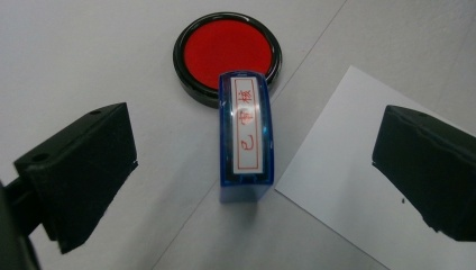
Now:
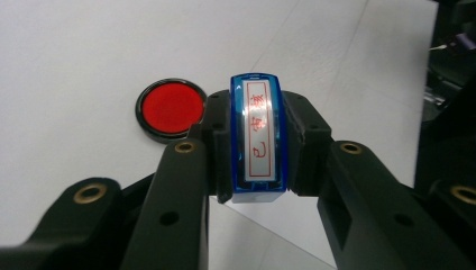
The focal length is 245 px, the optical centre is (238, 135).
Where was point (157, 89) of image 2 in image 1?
[207, 26]
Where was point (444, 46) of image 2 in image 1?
out of view
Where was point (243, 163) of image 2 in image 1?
on the gripper
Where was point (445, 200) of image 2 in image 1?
on the gripper
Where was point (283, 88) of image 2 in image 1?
[386, 38]
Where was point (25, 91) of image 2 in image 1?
[30, 21]
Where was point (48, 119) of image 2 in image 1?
[58, 61]
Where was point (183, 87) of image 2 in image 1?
[245, 26]
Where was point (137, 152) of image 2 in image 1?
[174, 115]
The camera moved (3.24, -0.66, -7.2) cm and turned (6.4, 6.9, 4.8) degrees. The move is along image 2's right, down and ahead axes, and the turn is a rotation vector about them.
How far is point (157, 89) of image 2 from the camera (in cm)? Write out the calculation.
Match in image 1: (207, 26)
Lens distortion: small
With the camera's turn undone = (207, 26) rotated by (-6.4, -6.9, -4.8) degrees = (171, 59)
Parallax in y = 59 − 89 = -30 px
Pixels from centre = 59 − 135 = -76 px
Depth = (focal length × move down − pixels from centre × move ahead) / parallax = (245 × (-0.66) − (-76) × (-7.2)) / (-30) = (-161.7 − 547.2) / (-30) = -708.9 / (-30) = 23.6 cm
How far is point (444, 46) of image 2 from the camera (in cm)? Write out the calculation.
Match in image 1: out of view, so can't triangulate
Depth by eye ≈ 71.8 cm
